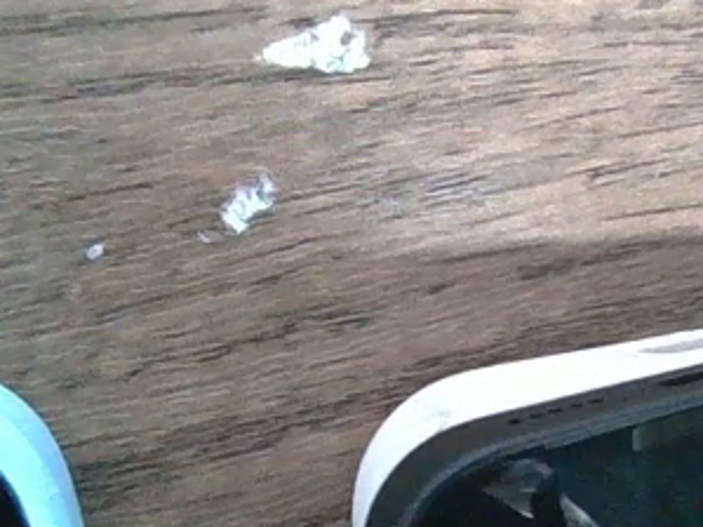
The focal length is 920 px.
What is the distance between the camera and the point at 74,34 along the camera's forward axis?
0.089 metres

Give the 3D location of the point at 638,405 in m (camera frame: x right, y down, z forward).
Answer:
(0.028, 0.014, 0.087)

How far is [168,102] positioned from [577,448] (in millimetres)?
50

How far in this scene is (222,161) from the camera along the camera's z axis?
9.3 centimetres

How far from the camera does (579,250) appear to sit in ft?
0.336

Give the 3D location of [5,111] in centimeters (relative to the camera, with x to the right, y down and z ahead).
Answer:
(-3.0, -1.3, 8.9)

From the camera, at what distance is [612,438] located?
0.086 meters

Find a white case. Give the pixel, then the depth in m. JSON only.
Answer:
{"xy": [454, 412], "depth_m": 0.092}

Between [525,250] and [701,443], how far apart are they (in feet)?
0.093

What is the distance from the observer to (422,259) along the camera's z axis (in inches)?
3.88

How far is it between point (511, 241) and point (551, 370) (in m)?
0.015

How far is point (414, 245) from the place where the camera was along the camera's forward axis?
0.098 m

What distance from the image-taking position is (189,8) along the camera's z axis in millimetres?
91

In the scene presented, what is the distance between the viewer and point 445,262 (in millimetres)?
99
